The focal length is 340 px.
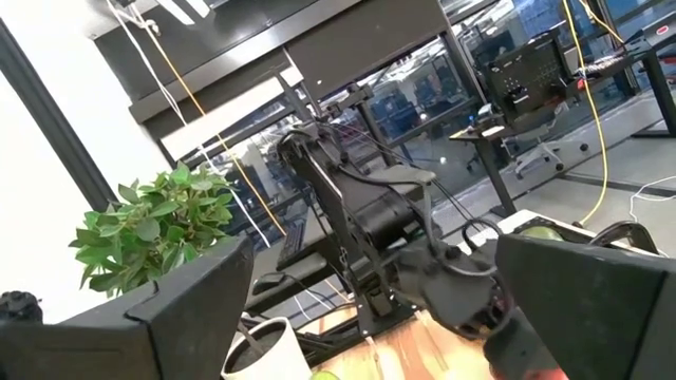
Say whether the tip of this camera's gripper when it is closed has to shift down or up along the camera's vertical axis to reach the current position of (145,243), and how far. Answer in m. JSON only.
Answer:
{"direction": "down", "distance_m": 0.050}

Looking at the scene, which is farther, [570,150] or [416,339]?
[570,150]

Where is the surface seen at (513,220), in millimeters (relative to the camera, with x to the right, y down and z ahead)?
(406, 72, 815)

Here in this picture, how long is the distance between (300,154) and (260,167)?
127.07 inches

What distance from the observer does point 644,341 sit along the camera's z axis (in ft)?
0.200

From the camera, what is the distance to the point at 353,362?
628 millimetres

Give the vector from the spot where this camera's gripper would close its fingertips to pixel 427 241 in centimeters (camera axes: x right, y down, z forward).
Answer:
(7.5, 3.5, 24.7)

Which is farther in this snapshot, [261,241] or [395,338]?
[261,241]

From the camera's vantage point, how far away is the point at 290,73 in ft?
11.305

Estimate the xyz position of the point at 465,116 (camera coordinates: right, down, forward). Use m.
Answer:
(1.320, -0.805, 3.729)

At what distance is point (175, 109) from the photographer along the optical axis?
134.82 inches

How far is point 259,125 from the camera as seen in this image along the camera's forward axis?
352.7 centimetres

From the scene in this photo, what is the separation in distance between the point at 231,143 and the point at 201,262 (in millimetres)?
3684

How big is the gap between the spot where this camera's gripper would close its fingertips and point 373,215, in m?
0.290

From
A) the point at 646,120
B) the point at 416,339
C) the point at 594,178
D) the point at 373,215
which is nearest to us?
the point at 373,215

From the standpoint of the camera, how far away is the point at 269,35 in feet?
10.988

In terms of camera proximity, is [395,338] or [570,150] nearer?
[395,338]

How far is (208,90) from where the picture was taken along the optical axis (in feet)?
11.251

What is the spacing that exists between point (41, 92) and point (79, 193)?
18.6cm

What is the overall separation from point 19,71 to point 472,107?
12.286 feet

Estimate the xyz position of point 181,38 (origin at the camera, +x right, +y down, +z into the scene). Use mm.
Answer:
(-1611, -1489, 3319)

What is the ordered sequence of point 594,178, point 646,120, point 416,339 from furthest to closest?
1. point 646,120
2. point 594,178
3. point 416,339

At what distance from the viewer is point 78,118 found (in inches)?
106.91

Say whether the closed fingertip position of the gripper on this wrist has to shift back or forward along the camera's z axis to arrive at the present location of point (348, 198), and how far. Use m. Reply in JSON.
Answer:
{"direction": "forward", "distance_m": 0.320}

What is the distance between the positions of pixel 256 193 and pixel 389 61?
76.96 inches

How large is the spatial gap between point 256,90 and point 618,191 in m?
3.211

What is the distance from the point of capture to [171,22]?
3.291 m
